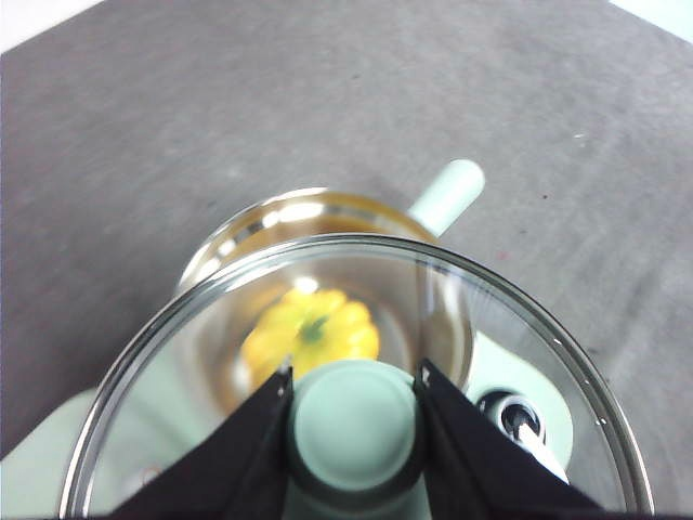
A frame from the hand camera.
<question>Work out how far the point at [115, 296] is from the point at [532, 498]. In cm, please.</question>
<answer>38.8 cm</answer>
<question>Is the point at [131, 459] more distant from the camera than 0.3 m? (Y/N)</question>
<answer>N</answer>
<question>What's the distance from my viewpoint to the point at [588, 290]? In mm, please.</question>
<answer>448 mm</answer>
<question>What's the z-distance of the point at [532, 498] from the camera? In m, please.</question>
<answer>0.068 m</answer>
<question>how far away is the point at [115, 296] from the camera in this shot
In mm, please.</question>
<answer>392 mm</answer>
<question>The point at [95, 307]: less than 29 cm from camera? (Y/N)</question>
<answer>N</answer>
